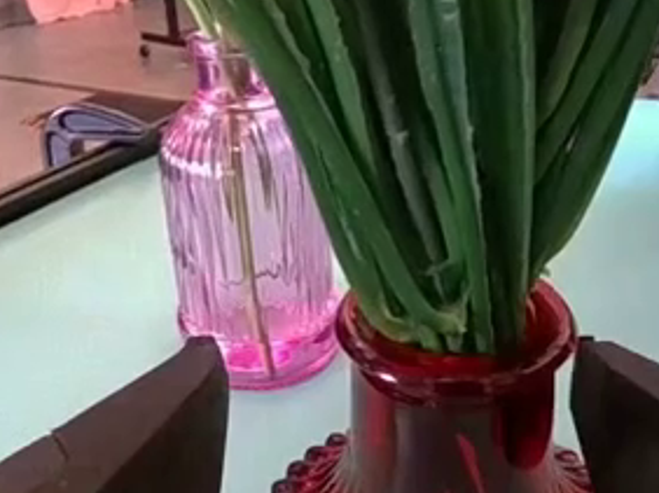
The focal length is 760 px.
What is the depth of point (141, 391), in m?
0.086
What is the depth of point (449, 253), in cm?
8.2
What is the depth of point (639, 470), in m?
0.086
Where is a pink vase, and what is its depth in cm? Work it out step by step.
Position in the image: (253, 274)
Opposite edges: (228, 53), (266, 388)
Apparent size = √((266 − 228)² + (388 − 53)²) = 337 px
Physical size ≈ 12.0 cm
Distance = focal length × physical size ÷ apparent size = 760 × 12.0 ÷ 337 = 27.1 cm
